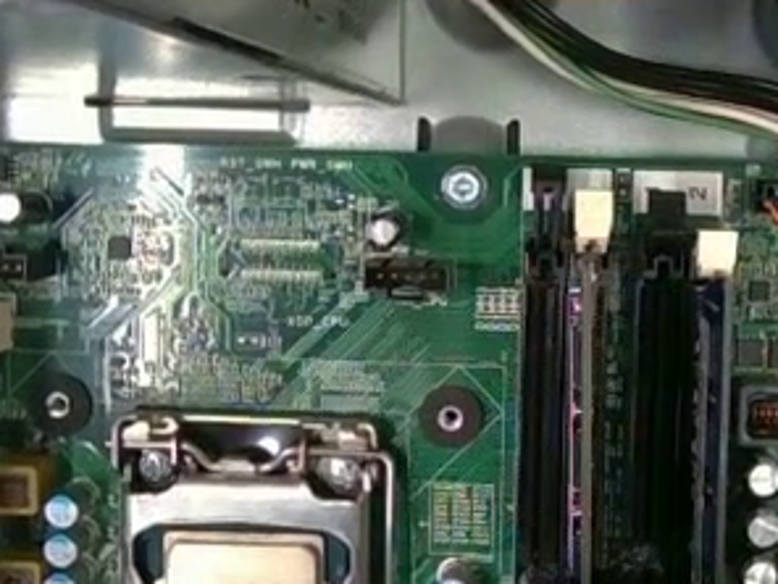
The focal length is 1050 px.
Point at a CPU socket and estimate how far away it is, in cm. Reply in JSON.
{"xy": [256, 545], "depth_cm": 19.2}
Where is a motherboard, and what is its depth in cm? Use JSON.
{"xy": [93, 451], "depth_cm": 19.7}
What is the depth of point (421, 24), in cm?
20.3
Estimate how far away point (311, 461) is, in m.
0.195
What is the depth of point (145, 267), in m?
0.197
